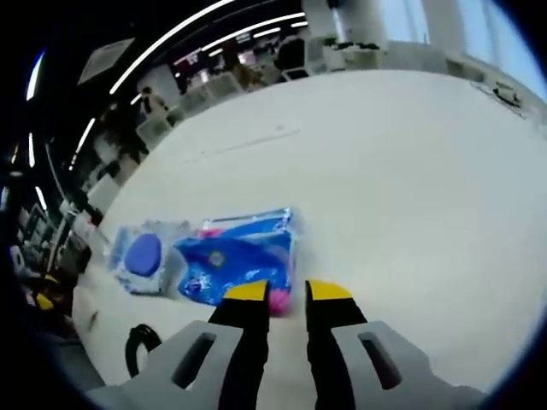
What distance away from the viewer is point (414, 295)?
10.3 cm

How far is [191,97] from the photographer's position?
2.263 m

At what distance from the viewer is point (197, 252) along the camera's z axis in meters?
0.170

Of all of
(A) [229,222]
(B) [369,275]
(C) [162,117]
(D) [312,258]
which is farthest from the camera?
(C) [162,117]

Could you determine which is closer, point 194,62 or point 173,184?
point 173,184

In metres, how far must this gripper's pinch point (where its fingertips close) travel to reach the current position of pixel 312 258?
0.036

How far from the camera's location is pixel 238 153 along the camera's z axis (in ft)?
1.129

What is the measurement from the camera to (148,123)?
1922 millimetres

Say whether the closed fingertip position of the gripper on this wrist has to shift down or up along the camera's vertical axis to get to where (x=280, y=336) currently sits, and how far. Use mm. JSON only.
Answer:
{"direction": "down", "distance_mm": 55}

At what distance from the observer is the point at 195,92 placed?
88.10 inches

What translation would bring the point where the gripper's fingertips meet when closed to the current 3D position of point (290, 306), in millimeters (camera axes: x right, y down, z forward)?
(-4, 34, 7)

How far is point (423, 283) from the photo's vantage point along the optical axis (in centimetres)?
10.6

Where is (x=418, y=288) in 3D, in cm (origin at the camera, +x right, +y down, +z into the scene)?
(11.4, 7.3, 10.5)

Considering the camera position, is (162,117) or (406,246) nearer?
(406,246)

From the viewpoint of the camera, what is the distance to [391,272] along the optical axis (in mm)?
125

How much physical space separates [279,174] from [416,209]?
0.185 m

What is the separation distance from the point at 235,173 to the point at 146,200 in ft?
0.890

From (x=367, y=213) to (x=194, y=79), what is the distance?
3742 millimetres

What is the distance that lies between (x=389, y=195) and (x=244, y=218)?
6.74 inches

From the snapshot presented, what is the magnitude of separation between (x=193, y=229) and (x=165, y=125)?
8.449 feet

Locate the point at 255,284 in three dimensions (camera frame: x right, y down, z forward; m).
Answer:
(-0.015, 0.049, 0.097)

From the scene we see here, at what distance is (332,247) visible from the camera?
0.161 metres

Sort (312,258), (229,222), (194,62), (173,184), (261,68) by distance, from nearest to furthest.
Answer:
1. (312,258)
2. (229,222)
3. (173,184)
4. (261,68)
5. (194,62)

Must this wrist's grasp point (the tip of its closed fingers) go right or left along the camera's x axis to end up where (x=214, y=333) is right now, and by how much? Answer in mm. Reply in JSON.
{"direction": "left", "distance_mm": 37}

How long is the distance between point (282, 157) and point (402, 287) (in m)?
0.242

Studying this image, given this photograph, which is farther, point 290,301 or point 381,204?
point 381,204

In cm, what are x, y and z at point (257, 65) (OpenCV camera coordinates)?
(-36.0, -209.4, 221.7)
